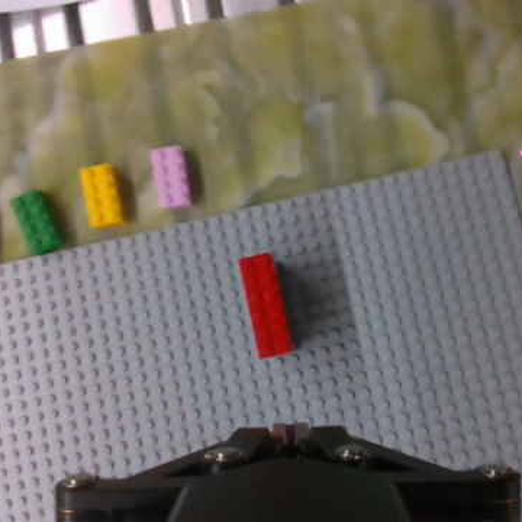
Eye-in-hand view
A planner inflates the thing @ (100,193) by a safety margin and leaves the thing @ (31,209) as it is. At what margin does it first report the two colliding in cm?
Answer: 1.7 cm
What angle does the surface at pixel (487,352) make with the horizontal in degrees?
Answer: 0 deg
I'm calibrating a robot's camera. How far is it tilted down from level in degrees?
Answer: 80 deg
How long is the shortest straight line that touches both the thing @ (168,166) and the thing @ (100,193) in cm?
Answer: 1.9 cm
